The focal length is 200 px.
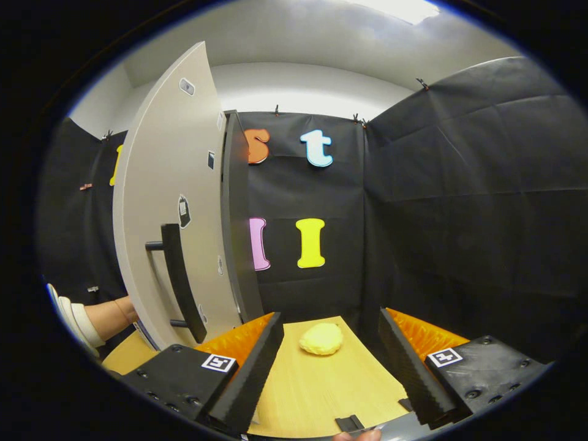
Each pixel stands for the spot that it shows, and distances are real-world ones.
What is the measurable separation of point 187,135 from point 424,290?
903 millimetres

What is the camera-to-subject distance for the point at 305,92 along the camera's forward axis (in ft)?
4.007

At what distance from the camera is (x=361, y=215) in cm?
110.2

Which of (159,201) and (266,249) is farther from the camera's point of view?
(266,249)

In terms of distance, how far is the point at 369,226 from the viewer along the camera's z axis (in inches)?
41.45

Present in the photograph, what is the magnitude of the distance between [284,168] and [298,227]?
36.7 cm

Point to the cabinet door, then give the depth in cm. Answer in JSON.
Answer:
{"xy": [172, 208], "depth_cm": 20.9}

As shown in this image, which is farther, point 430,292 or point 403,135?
point 403,135

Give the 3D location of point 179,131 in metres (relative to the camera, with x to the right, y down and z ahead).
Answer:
(-0.164, -0.136, 0.207)

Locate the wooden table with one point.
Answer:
(325, 391)

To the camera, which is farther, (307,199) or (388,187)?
(307,199)

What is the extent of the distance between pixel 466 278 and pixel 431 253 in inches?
7.66

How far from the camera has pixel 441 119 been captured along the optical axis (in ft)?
1.655

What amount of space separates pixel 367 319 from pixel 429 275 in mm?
602

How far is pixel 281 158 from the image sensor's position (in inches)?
40.18

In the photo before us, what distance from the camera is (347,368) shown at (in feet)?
1.441

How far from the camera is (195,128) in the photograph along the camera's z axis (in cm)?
26.2

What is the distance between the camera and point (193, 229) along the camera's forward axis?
270mm

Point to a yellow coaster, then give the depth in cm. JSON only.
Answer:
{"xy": [321, 339], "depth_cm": 55.6}

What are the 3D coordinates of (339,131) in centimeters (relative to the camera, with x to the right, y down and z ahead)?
(27.1, -65.6, 111.3)
